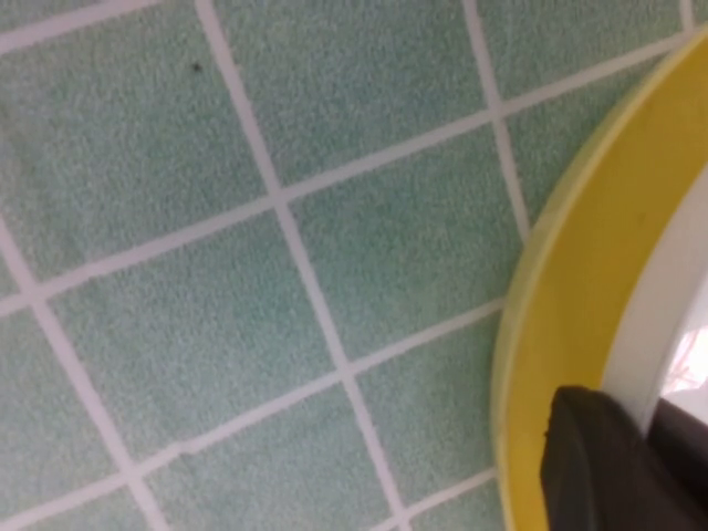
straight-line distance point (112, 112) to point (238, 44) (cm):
3
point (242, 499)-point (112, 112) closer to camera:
point (112, 112)
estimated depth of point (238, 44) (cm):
14
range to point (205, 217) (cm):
15
